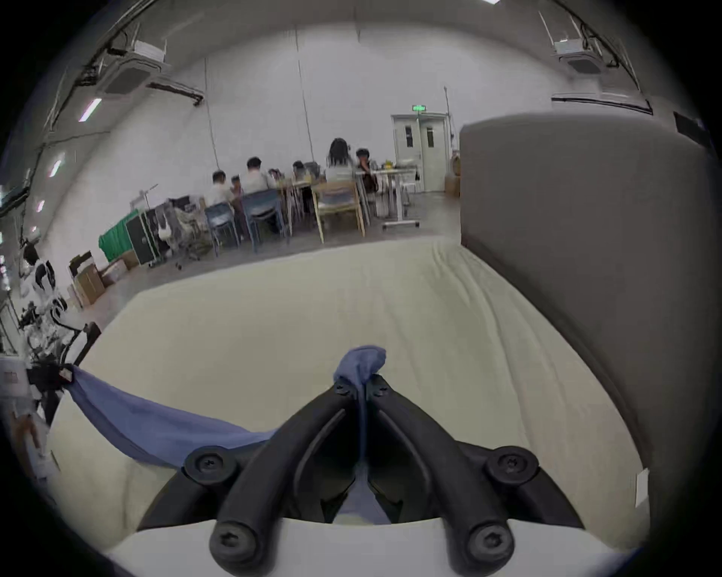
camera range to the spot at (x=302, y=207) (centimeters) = 376
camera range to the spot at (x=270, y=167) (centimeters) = 456
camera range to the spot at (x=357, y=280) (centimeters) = 69
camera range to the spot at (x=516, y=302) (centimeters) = 49
